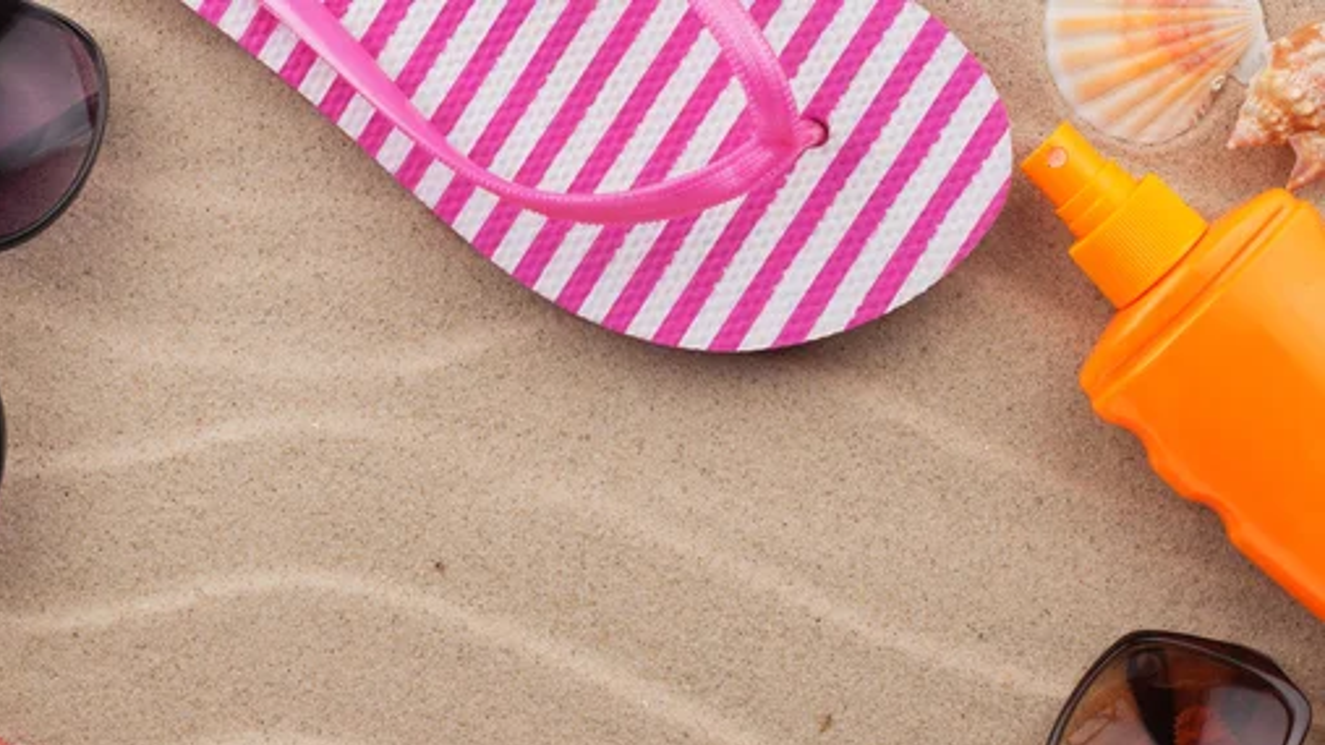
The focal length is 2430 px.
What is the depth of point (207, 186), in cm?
61.0
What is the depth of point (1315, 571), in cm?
57.2
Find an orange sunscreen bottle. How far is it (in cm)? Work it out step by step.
Pixel: (1208, 346)
Opposite edges: (1067, 126), (1323, 612)
Span in pixels = sqrt((1323 - 1067)**2 + (612 - 126)**2) = 549 px
Actual span ~ 12.8 cm
Depth = focal length * actual span / span in pixels = 2430 * 12.8 / 549 = 56.7 cm
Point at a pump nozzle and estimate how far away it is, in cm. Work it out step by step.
Pixel: (1114, 215)
Opposite edges: (1041, 145), (1169, 270)
Span in pixels = sqrt((1169 - 1041)**2 + (270 - 145)**2) = 179 px
Actual span ~ 4.2 cm
Depth = focal length * actual span / span in pixels = 2430 * 4.2 / 179 = 57.0 cm
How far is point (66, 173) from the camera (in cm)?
59.6
